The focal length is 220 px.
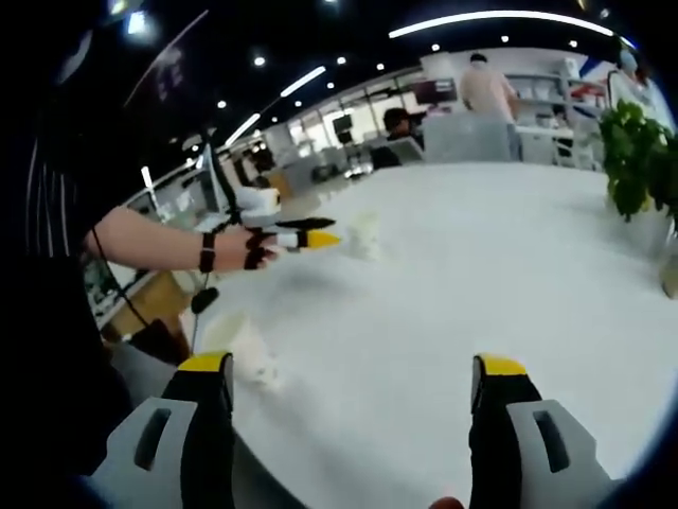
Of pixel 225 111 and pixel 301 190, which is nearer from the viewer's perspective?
pixel 225 111

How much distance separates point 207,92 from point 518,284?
4822 millimetres

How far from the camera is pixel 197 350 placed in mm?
366

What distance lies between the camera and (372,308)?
34.2cm

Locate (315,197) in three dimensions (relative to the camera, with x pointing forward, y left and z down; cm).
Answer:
(460.9, 74.5, -127.8)

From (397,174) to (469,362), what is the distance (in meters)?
0.980

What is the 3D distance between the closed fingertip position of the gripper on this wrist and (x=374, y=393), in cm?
13.6

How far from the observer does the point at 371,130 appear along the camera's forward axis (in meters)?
5.133

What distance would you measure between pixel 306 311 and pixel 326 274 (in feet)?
0.350

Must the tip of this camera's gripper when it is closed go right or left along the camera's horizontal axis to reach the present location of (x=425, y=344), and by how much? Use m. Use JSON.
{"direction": "right", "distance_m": 0.082}

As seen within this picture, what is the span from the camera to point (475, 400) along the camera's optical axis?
7.4 centimetres

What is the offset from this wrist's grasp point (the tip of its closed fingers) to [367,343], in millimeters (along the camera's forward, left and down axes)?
(160, -11, 59)

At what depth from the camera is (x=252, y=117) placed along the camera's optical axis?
14.667 feet

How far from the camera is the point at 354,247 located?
0.460 m

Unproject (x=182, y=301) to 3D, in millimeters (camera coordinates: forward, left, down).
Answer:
(1541, 1465, 381)

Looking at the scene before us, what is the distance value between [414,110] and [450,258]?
564.2 centimetres

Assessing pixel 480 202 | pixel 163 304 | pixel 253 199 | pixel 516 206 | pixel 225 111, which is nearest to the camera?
pixel 253 199

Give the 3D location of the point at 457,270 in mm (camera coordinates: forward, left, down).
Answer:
(347, -179, 21)

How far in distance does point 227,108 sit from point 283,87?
4.325ft

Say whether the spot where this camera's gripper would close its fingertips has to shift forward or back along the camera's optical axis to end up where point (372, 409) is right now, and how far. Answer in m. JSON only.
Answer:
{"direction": "forward", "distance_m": 0.076}

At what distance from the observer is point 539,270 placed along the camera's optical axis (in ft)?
0.883

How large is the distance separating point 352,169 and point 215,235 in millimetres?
5598

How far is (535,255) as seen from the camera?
0.986ft

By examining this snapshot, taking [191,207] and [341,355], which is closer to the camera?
[341,355]

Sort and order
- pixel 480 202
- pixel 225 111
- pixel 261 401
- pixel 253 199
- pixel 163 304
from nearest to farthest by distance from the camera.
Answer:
pixel 261 401, pixel 253 199, pixel 480 202, pixel 163 304, pixel 225 111

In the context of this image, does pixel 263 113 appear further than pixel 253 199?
Yes

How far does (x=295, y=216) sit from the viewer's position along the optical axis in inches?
154.36
